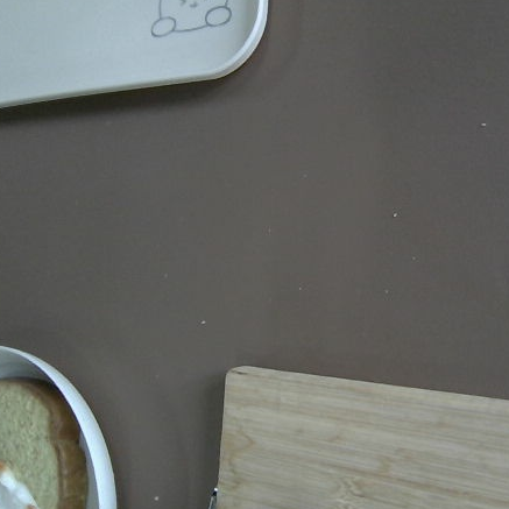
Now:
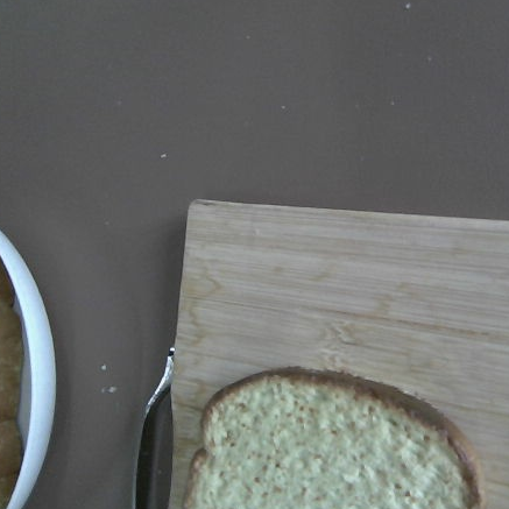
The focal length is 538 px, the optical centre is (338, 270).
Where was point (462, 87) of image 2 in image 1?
[441, 284]
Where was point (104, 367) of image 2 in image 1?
[156, 498]
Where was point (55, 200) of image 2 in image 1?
[113, 354]
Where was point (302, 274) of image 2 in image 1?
[319, 436]
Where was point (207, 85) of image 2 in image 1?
[238, 267]
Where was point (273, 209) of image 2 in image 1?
[294, 381]
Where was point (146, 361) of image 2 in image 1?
[192, 493]
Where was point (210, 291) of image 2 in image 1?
[245, 446]
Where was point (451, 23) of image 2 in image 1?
[430, 232]
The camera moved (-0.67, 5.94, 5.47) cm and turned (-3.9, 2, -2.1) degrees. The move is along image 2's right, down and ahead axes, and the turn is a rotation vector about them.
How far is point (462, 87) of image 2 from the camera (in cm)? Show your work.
Same point in image 1: (441, 284)
Lens distortion: small
Without the rotation = (441, 284) rotated by (3.9, -2, 2.1) degrees = (422, 251)
Disparity in y = 251 − 87 = 164 px
Pixels from centre = 251 − 270 = -19 px
Depth = (focal length × move down − pixels from centre × move ahead) / disparity = (538 × 5.94 − (-19) × 5.47) / 164 = (3195.72 − (-103.93)) / 164 = 3299.65 / 164 = 20.1 cm
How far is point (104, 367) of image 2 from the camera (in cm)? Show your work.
Same point in image 1: (156, 498)
Lens distortion: small
Without the rotation = (156, 498) rotated by (3.9, -2, 2.1) degrees = (132, 452)
Disparity in y = 452 − 367 = 85 px
Pixels from centre = 452 − 270 = 182 px
Depth = (focal length × move down − pixels from centre × move ahead) / disparity = (538 × 5.94 − 182 × 5.47) / 85 = (3195.72 − 995.54) / 85 = 2200.18 / 85 = 25.9 cm
